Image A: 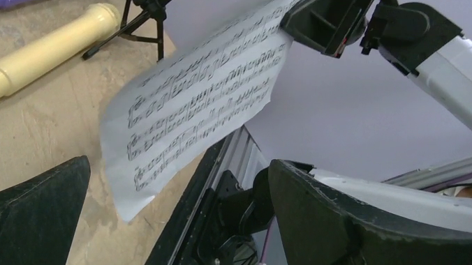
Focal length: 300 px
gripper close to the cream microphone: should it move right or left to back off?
right
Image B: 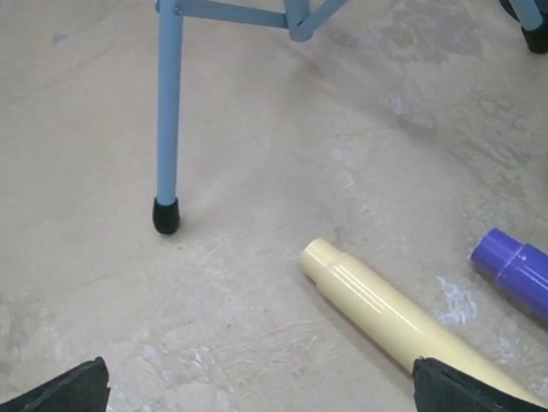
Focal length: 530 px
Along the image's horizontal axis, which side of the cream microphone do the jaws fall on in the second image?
left
